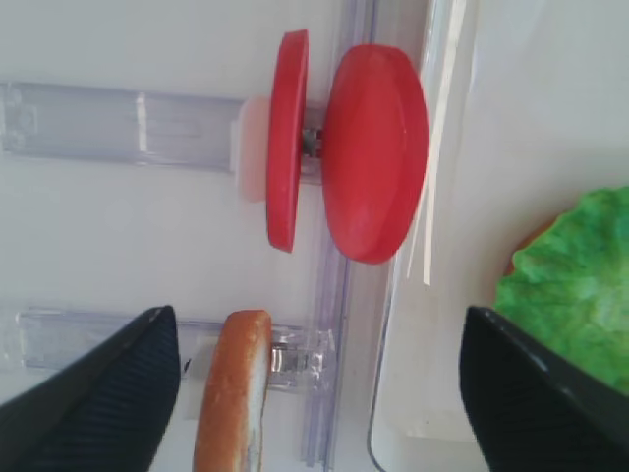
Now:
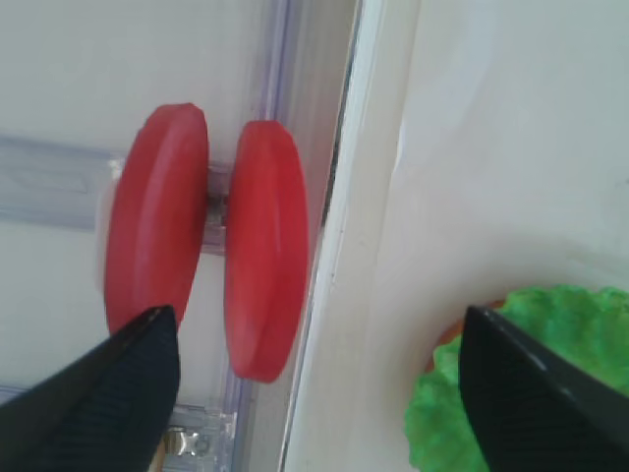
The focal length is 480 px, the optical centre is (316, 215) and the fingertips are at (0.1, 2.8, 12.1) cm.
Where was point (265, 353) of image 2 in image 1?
[386, 235]
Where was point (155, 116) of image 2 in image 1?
[287, 40]
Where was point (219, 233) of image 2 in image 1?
[314, 164]
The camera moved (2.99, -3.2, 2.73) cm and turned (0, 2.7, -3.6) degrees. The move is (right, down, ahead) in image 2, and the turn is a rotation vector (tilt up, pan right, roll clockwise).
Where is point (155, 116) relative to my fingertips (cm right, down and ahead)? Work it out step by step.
Same point in image 1: (287, 40)
Lens distortion: small
With the camera's turn undone = (287, 40) rotated by (0, -2.7, 3.6) degrees = (275, 37)
Shift in x = 275 − 155 = 120 px
Pixels from centre = 275 − 316 = -41 px
Depth = (focal length × move right − pixels from centre × move ahead) ÷ shift = (480 × 2.99 − (-41) × 2.73) ÷ 120 = (1435.2 − (-111.93)) ÷ 120 = 1547.13 ÷ 120 = 12.9 cm
Right of the camera = (x − centre x) × depth ÷ focal length = (155 − 316) × 12.9 ÷ 480 = -4.3 cm
Down from the camera = (y − centre y) × depth ÷ focal length = (116 − 215) × 12.9 ÷ 480 = -2.7 cm
From the fingertips = (right, down, depth) − fingertips = (-4.3, -2.7, 12.9) − (0.1, 2.8, 12.1) = (-4.4, -5.5, 0.8) cm
Would closing now pinch that exact spot? no
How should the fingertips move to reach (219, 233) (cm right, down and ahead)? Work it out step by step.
Same point in image 1: (314, 164)
Lens distortion: small
With the camera's turn undone = (314, 164) rotated by (0, -2.7, 3.6) degrees = (295, 163)
Shift in x = 295 − 219 = 76 px
Pixels from centre = 295 − 316 = -21 px
Depth = (focal length × move right − pixels from centre × move ahead) ÷ shift = (480 × 2.99 − (-21) × 2.73) ÷ 76 = (1435.2 − (-57.33)) ÷ 76 = 1492.53 ÷ 76 = 19.6 cm
Right of the camera = (x − centre x) × depth ÷ focal length = (219 − 316) × 19.6 ÷ 480 = -4.0 cm
Down from the camera = (y − centre y) × depth ÷ focal length = (233 − 215) × 19.6 ÷ 480 = 0.7 cm
From the fingertips = (right, down, depth) − fingertips = (-4.0, 0.7, 19.6) − (0.1, 2.8, 12.1) = (-4.1, -2.1, 7.5) cm
Would closing now pinch that exact spot? no
